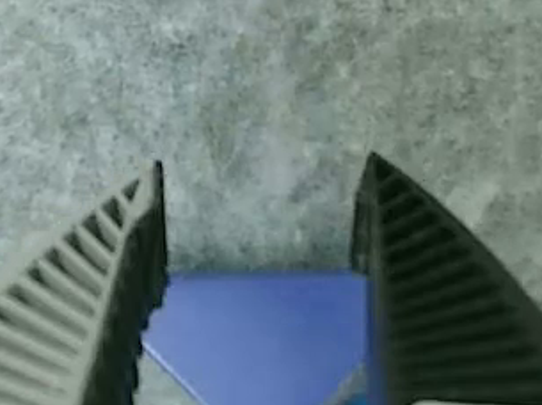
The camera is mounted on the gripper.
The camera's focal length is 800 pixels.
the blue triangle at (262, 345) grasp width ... 3cm
